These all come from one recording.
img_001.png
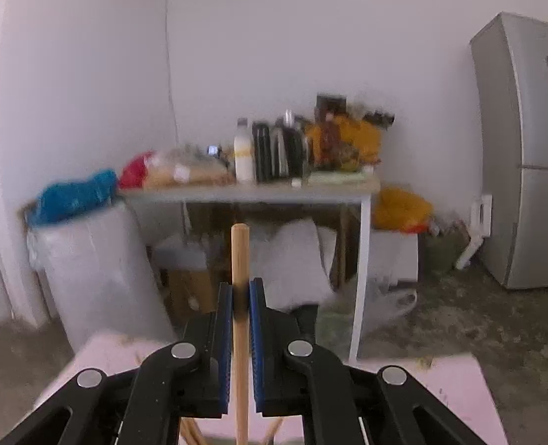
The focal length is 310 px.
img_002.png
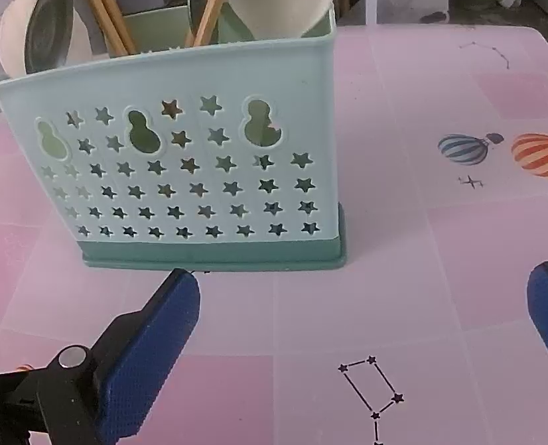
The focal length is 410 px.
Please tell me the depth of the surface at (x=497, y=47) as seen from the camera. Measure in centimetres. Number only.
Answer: 42
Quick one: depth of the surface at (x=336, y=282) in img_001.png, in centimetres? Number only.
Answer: 169
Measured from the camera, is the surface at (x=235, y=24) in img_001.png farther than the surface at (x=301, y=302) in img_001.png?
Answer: yes
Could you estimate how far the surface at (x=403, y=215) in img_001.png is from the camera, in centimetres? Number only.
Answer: 190
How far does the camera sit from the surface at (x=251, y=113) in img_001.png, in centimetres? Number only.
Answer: 228
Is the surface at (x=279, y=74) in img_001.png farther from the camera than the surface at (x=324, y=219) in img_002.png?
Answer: yes
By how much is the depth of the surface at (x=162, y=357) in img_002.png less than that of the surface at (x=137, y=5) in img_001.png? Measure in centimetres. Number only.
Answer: 180
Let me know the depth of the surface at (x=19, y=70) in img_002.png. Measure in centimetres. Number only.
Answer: 17
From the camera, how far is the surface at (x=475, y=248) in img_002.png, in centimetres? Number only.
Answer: 24
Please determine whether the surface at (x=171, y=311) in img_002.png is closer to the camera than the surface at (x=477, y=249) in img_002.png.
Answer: yes
